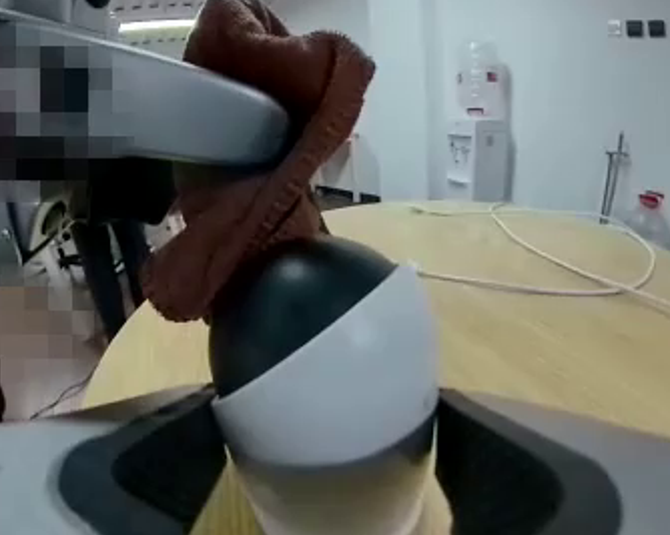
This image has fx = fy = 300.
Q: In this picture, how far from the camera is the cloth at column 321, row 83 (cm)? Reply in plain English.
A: 8.6 cm from the camera.
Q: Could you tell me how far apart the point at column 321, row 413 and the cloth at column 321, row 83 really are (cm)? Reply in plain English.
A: Approximately 9.4 cm.
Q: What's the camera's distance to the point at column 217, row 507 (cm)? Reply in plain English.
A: It's about 11.7 cm away.
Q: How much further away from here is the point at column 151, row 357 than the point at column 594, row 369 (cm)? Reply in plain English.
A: My estimate is 5.2 cm.
